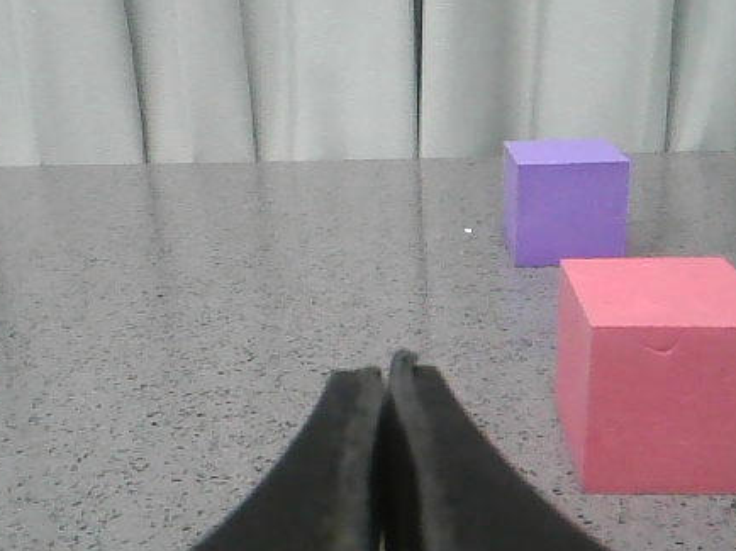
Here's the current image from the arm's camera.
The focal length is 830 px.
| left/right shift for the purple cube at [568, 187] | 4.2 inches to the right |
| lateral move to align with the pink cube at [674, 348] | 3.6 inches to the right |
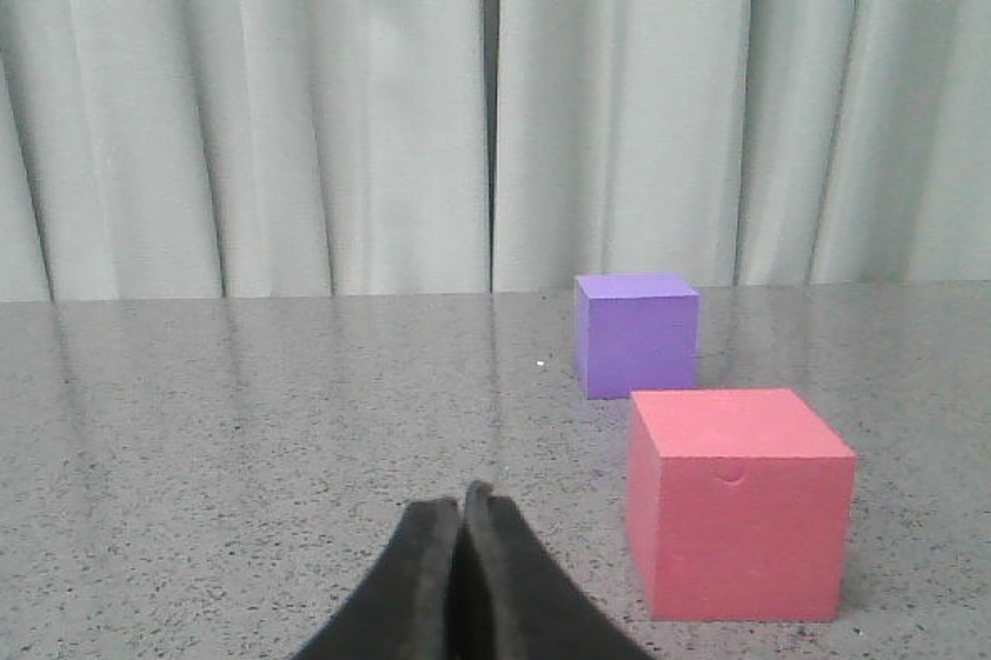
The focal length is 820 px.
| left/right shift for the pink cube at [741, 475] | 3.6 inches to the right |
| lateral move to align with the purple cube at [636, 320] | 4.1 inches to the right |
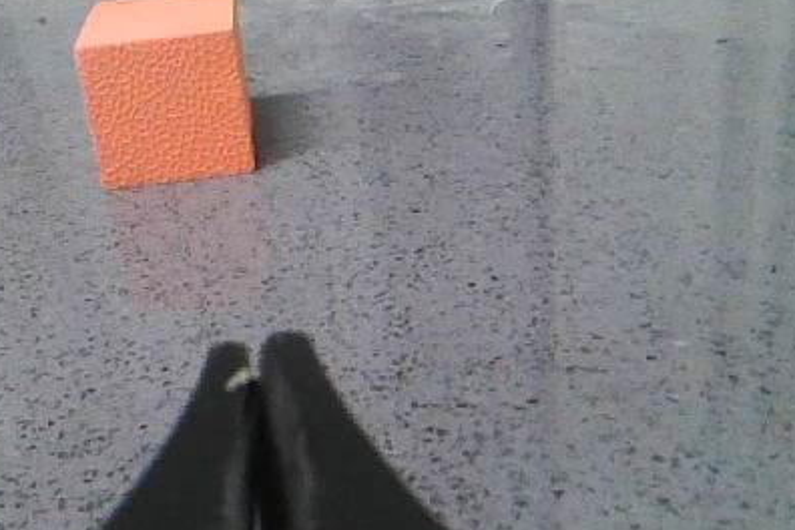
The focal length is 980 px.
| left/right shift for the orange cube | 1.4 inches to the left |
